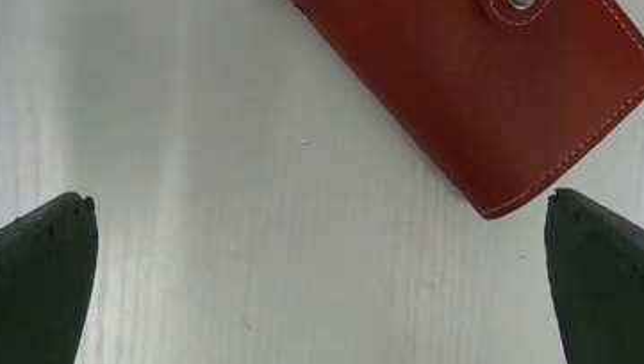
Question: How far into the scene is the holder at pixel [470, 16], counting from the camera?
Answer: About 22 centimetres.

